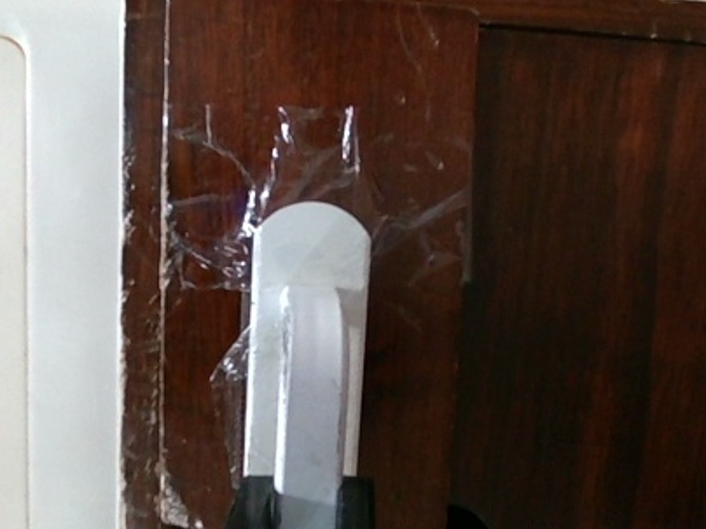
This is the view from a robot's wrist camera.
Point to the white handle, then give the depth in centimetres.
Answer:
(306, 341), 15.3 centimeters
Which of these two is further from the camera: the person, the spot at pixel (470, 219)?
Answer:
Not found
